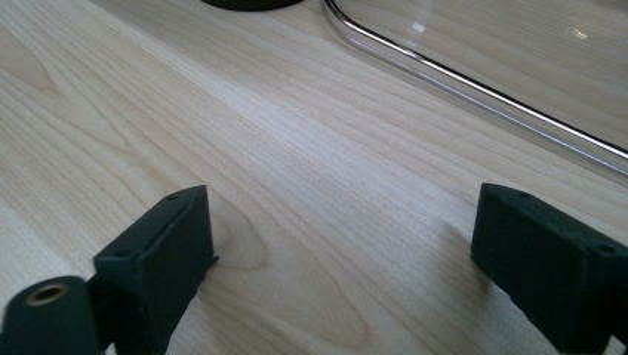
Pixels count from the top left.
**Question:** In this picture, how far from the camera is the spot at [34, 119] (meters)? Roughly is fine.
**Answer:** roughly 0.13 meters

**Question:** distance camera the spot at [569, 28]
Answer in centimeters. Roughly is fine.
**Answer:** roughly 15 centimeters

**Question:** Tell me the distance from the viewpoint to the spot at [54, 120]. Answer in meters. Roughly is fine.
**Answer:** roughly 0.13 meters

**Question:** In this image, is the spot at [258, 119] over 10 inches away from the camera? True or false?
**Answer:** false

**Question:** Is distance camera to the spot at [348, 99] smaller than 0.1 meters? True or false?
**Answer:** false

